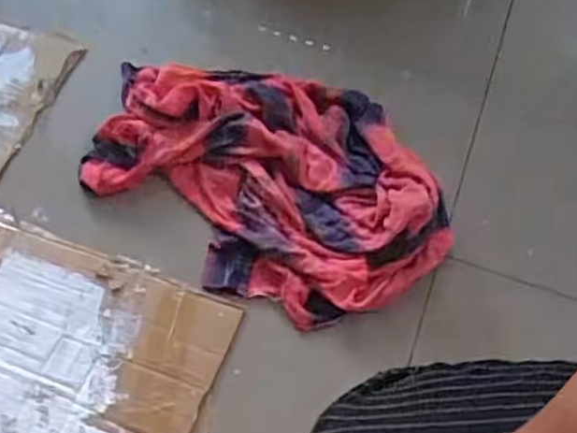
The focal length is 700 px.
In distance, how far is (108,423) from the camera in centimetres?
68.8

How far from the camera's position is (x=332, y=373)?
713mm

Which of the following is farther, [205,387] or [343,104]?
[343,104]

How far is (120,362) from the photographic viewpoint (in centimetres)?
71.7

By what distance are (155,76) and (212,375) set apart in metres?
0.404

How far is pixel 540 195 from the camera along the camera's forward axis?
44.87 inches

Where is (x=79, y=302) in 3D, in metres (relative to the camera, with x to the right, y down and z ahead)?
(-0.225, 0.092, 0.744)

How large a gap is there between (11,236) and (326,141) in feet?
1.274

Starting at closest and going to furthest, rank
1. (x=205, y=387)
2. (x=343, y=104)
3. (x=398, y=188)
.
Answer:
(x=205, y=387), (x=398, y=188), (x=343, y=104)

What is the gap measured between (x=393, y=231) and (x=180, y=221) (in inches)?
9.74

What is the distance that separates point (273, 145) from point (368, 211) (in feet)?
0.456

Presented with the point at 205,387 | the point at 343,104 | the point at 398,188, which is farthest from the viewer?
the point at 343,104

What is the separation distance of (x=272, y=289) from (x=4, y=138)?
388 millimetres

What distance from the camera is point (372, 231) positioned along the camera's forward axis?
2.547ft

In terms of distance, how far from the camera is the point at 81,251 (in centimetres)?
77.8

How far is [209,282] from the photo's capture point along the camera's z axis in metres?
0.784

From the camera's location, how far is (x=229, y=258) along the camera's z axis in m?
0.779

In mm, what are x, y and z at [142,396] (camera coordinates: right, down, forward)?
(-148, 181, 704)

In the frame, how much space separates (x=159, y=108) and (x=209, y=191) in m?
0.122

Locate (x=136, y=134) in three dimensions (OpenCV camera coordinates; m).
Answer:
(-0.185, -0.100, 0.829)

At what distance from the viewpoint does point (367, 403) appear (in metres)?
0.433

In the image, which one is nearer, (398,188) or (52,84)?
(398,188)
